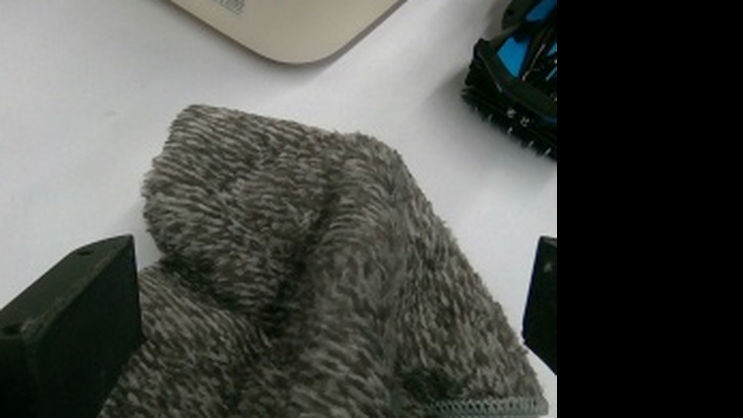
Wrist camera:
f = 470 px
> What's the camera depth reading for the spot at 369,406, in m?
0.082 metres.
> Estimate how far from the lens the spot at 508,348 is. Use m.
0.129 metres.
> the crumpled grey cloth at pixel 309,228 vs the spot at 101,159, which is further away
The spot at 101,159.
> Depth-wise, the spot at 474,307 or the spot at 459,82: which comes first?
The spot at 474,307.
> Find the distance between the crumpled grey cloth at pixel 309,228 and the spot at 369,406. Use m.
0.060 metres.
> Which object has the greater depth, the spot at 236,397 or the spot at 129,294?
The spot at 236,397.
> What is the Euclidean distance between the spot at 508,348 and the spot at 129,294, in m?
0.105 metres.
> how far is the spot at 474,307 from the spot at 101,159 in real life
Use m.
0.161 metres.
